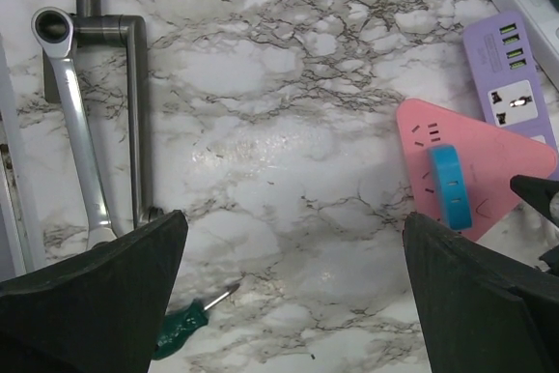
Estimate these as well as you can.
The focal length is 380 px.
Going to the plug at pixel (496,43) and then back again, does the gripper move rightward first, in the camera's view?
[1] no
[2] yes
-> [2]
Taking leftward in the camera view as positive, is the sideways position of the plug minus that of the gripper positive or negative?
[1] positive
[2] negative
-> [2]
